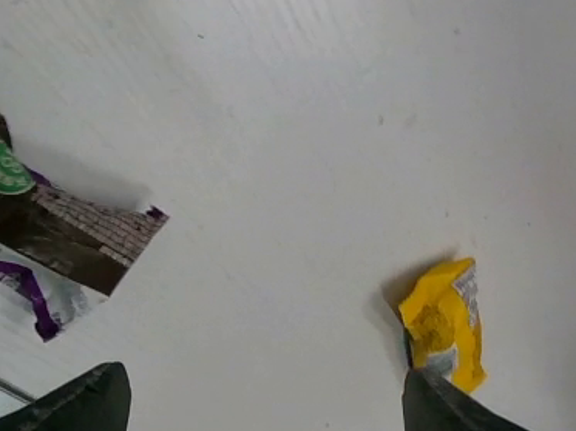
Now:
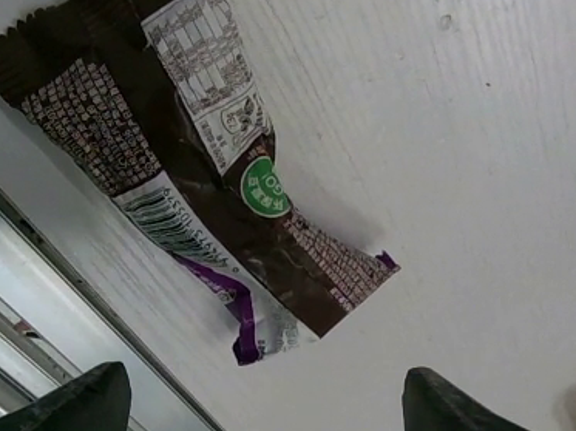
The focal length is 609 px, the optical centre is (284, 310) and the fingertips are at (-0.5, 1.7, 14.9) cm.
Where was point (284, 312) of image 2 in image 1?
[65, 280]
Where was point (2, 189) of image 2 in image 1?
out of view
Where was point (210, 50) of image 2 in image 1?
out of view
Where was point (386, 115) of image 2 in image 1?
[113, 80]
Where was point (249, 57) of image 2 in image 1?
out of view
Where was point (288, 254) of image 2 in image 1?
[45, 224]
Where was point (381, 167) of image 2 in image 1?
[125, 129]
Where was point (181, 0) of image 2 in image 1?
out of view
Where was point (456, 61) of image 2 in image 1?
[163, 20]
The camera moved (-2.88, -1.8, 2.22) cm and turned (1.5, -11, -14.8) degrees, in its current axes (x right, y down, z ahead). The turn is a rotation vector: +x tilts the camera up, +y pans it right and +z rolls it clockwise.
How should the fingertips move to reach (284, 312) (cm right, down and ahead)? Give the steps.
In image 1: (65, 280)
Lens distortion: small
Corrected for the turn = (65, 280) rotated by (-1.5, 11, 14.8) degrees = (201, 259)
Disparity in x = 201 - 284 = -83 px
Pixels from centre = 201 - 284 = -83 px
Depth = (focal length * move right - pixels from centre * move ahead) / disparity = (609 * (-2.88) - (-83) * 2.22) / (-83) = (-1753.92 - (-184.26)) / (-83) = -1569.66 / (-83) = 18.9 cm
Right of the camera = (x - centre x) * depth / focal length = (284 - 284) * 18.9 / 609 = 0.0 cm
Down from the camera = (y - centre y) * depth / focal length = (312 - 310) * 18.9 / 609 = 0.1 cm
From the fingertips = (right, down, depth) - fingertips = (0.0, 0.1, 18.9) - (-0.5, 1.7, 14.9) = (0.5, -1.6, 4.0) cm
Is that point where the fingertips would close? no
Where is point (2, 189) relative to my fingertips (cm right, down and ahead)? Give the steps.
In image 1: out of view, so can't triangulate
Depth by eye: about 16.5 cm
Right of the camera = (x - centre x) * depth / focal length = (2 - 284) * 16.5 / 609 = -7.6 cm
Down from the camera = (y - centre y) * depth / focal length = (189 - 310) * 16.5 / 609 = -3.3 cm
From the fingertips = (right, down, depth) - fingertips = (-7.6, -3.3, 16.5) - (-0.5, 1.7, 14.9) = (-7.1, -5.0, 1.6) cm
Is that point where the fingertips would close? no
